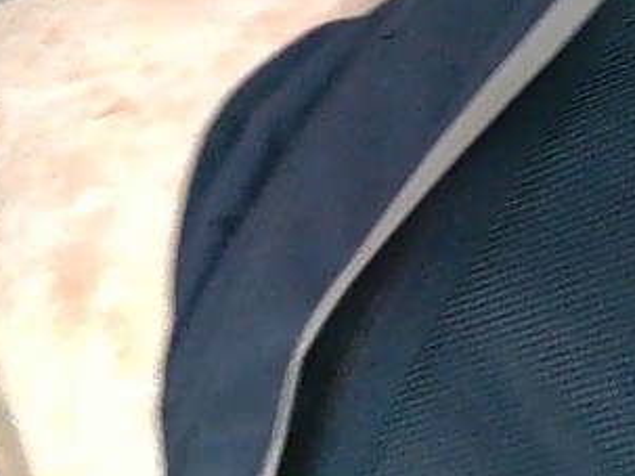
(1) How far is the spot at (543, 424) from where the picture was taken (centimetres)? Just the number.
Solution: 20.4
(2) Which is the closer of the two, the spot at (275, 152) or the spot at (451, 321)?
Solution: spot at (451, 321)
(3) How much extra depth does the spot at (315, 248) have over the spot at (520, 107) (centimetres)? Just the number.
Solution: 3.5
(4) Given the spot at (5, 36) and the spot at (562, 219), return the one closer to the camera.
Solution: spot at (562, 219)
